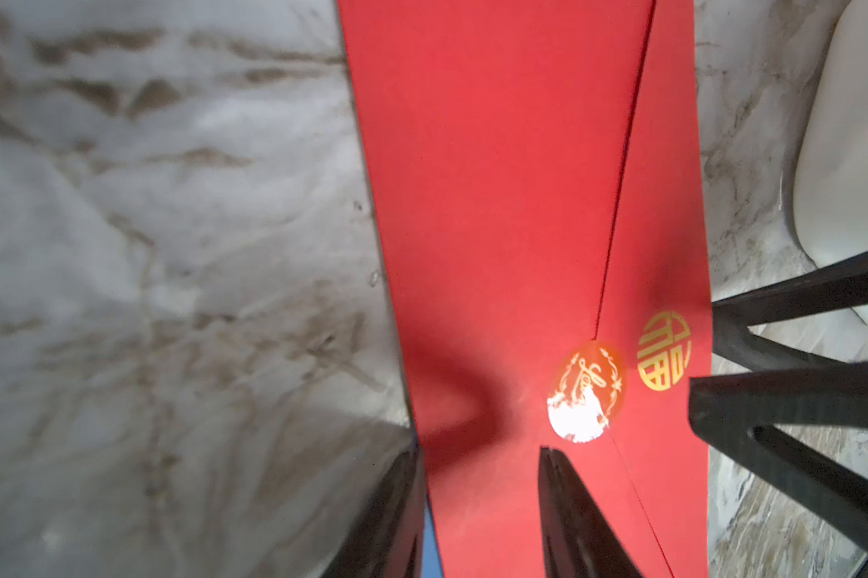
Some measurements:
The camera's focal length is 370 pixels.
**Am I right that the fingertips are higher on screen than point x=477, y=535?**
yes

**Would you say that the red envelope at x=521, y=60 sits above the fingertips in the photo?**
yes

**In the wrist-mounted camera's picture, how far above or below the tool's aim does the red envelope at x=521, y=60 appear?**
8.7 centimetres up

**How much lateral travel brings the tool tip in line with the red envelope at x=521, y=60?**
1.0 centimetres to the right

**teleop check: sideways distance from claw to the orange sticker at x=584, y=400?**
3.2 centimetres to the right

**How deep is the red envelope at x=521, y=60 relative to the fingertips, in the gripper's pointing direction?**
4.3 centimetres

